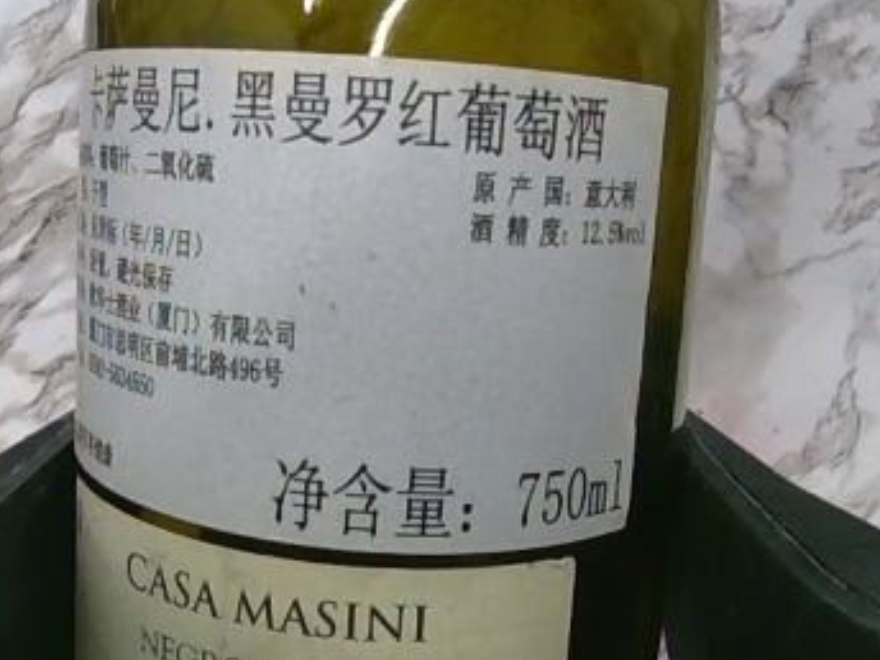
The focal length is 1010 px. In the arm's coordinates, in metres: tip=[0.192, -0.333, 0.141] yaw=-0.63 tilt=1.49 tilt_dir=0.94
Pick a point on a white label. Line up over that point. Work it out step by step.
White label: at (369, 269)
Where the gripper would land: (380, 428)
Gap right in the image ≈ 0.001 m
Gap up in the image ≈ -0.017 m (as if seen from straight overhead; perspective puts the point's pixel above the landing spot)
Image right, in the arm's axes = (cos(yaw), sin(yaw)) = (cos(-0.63), sin(-0.63)) = (0.808, -0.589)
Image up, in the arm's axes = (-sin(yaw), cos(yaw)) = (0.589, 0.808)
Move = gap right · image right + gap up · image up = 0.001 · (0.808, -0.589) + (-0.017) · (0.589, 0.808) = (-0.009, -0.014) m
Goal = tip + move = (0.192, -0.333) + (-0.009, -0.014) = (0.183, -0.347) m
Distance to move = √((-0.009)² + (-0.014)²) = 0.017 m
Lined up before the move (within 0.02 m)? 0.017 < 0.02, so yes
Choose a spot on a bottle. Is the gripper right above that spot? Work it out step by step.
Bottle: at (397, 70)
Where the gripper would land: (380, 428)
Gap right in the image ≈ 0.004 m
Gap up in the image ≈ -0.003 m
Image right, in the arm's axes = (cos(yaw), sin(yaw)) = (cos(-0.63), sin(-0.63)) = (0.808, -0.589)
Image up, in the arm's axes = (-sin(yaw), cos(yaw)) = (0.589, 0.808)
Move = gap right · image right + gap up · image up = 0.004 · (0.808, -0.589) + (-0.003) · (0.589, 0.808) = (0.001, -0.005) m
Goal = tip + move = (0.192, -0.333) + (0.001, -0.005) = (0.193, -0.338) m
Distance to move = √(0.001² + (-0.005)²) = 0.005 m
Lined up (within 0.02 m)? 0.005 < 0.02, so yes
